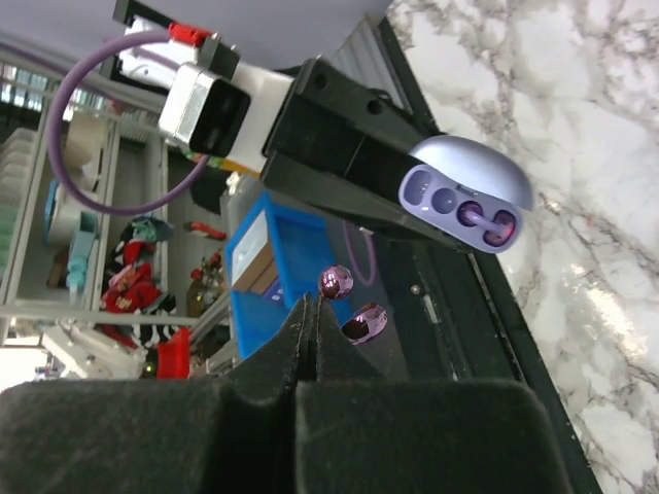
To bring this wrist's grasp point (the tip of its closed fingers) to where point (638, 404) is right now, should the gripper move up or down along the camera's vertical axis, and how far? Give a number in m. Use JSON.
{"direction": "down", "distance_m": 0.100}

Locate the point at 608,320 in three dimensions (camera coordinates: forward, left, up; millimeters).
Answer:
(330, -228, -59)

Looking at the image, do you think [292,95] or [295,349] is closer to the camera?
[295,349]

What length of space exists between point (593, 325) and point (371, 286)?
10.86 inches

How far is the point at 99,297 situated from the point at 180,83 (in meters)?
1.93

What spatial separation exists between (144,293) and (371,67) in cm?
166.9

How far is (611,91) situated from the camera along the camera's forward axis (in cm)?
35.6

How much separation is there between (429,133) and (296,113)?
77mm

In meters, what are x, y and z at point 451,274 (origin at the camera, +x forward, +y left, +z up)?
(0.460, -0.136, -0.029)

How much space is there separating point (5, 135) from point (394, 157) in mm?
2747

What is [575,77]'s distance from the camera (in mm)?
384

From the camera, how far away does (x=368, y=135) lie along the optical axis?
0.25m

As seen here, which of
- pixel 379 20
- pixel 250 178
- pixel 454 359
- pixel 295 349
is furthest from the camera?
pixel 250 178

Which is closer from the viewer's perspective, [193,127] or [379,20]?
[193,127]

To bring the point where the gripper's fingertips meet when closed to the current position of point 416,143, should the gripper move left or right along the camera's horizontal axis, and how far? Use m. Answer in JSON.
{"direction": "right", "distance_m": 0.051}

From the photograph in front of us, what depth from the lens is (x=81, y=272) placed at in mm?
1910

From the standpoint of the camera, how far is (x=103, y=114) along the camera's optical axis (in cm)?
247.3

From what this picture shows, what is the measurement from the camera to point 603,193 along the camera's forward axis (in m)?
0.35

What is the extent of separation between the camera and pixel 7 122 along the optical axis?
2301 mm

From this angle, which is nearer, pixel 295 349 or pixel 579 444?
pixel 295 349

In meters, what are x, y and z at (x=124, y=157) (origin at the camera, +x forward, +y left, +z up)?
(2.553, 1.325, 0.580)

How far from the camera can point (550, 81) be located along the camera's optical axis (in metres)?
0.40

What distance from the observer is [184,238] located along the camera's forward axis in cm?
237.0

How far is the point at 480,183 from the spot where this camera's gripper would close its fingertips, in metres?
0.09

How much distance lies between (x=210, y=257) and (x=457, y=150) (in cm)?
225.7

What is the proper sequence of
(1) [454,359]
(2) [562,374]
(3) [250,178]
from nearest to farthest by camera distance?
(2) [562,374]
(1) [454,359]
(3) [250,178]

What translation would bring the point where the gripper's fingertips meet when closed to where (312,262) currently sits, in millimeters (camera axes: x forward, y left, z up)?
(441, 23, 0)
